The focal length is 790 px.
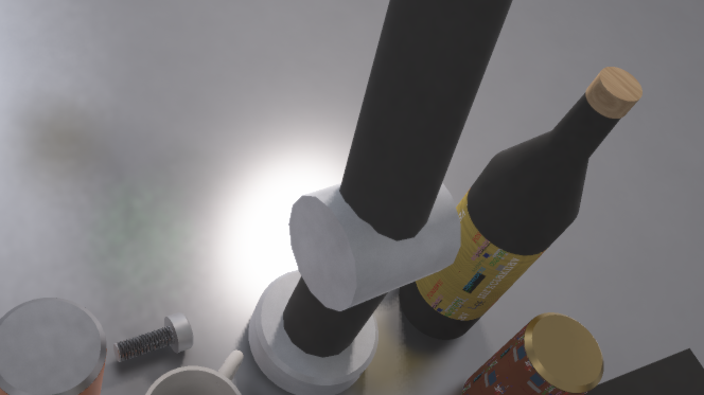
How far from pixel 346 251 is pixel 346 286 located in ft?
0.086

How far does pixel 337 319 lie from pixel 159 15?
0.443m

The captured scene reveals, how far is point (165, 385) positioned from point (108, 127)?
294mm

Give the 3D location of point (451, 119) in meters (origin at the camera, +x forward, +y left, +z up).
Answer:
(0.446, -0.056, 0.044)

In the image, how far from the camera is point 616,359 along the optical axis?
77.2 cm

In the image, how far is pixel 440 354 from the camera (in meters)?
0.713

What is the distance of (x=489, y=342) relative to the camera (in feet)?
2.418

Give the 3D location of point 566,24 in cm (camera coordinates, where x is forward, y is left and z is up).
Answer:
(107.7, -28.8, 23.2)

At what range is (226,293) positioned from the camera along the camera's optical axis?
0.680 metres

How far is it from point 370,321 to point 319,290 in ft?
0.457

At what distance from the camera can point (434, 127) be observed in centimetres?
44.5

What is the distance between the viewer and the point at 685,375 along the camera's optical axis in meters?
0.693

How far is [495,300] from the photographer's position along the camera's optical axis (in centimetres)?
67.7

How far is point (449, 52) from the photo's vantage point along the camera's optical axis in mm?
411

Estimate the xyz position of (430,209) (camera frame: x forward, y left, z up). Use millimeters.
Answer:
(512, -51, -8)

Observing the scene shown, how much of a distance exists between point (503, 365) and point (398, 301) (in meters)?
0.134

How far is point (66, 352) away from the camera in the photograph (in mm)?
494
